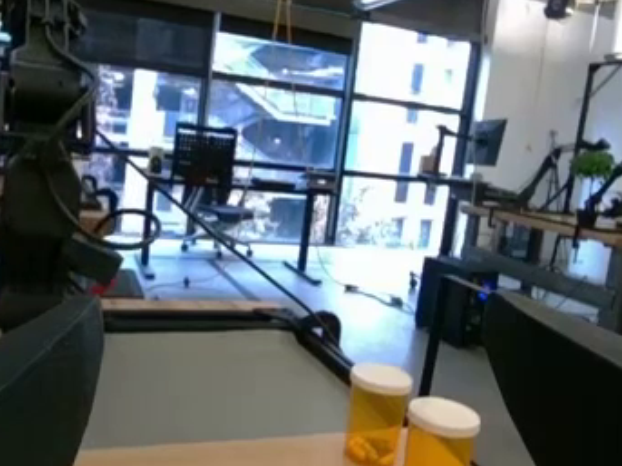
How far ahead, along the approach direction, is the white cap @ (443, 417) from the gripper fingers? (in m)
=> Approx. 0.223 m.
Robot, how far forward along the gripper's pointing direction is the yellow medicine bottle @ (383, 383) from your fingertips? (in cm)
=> Something like 26.5 cm.
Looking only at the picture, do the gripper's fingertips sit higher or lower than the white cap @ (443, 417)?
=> In the picture, the gripper's fingertips appear higher than the white cap @ (443, 417).
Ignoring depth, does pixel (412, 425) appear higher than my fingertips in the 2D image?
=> No.
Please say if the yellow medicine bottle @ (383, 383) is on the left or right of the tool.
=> Right, judging by the image.
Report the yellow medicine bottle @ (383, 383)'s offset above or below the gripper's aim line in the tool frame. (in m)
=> It's 0.200 m down.
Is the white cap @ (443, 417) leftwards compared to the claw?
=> no
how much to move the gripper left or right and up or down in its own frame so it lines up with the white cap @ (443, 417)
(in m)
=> You'd move 0.114 m right and 0.198 m down.
